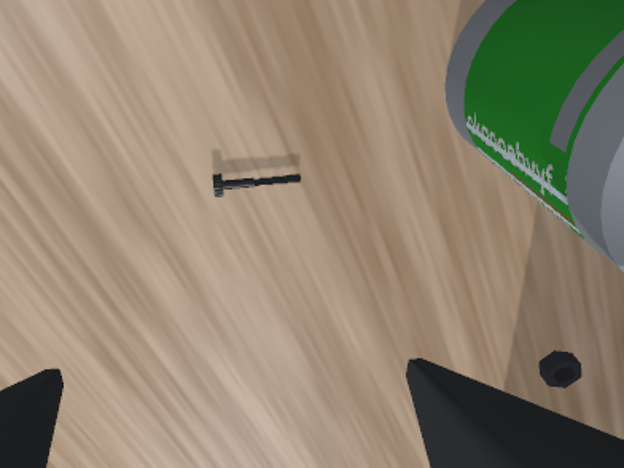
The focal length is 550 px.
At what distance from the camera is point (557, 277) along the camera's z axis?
21.1 cm

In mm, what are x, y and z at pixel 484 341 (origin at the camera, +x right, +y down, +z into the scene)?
(66, 42, 221)

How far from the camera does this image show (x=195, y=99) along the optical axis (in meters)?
0.16

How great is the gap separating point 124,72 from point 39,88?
26mm

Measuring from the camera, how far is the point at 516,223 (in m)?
0.20

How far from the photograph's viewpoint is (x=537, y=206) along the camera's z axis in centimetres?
19.6

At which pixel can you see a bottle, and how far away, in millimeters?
[620, 113], 101 millimeters

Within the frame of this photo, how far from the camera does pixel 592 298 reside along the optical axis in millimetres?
218

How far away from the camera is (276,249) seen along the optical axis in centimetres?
18.9

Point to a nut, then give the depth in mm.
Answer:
(561, 373), 232 mm

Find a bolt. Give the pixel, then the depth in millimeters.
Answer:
(249, 182), 171 millimeters

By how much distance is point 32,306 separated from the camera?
7.32 inches

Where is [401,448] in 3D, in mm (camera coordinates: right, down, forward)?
(39, 95, 245)

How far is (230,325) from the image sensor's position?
0.20 meters
